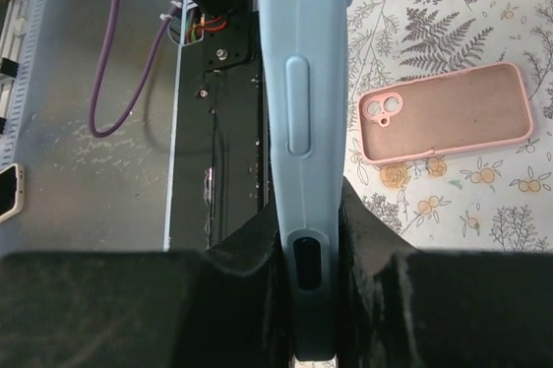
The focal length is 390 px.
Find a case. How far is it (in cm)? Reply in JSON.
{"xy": [473, 107], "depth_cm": 34.9}
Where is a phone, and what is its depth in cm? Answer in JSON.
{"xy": [12, 176], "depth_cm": 58.5}
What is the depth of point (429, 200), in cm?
34.8
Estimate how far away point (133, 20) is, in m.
0.590
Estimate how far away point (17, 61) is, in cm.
69.2
